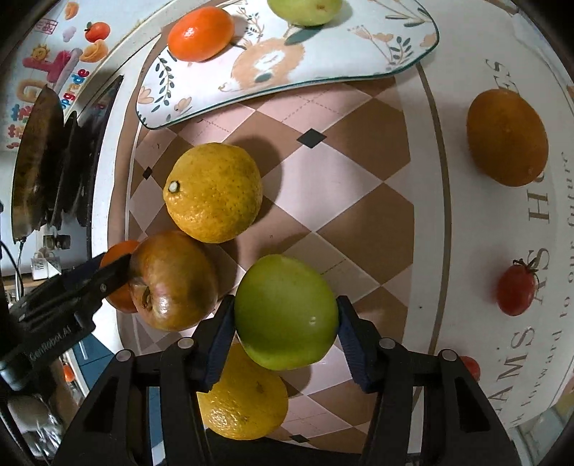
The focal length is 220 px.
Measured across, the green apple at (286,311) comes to 1.9 in.
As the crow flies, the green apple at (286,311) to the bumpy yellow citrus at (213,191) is 2.5 in.
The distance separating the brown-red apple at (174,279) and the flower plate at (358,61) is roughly 7.0 in.
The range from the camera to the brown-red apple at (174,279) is 4.3 in.
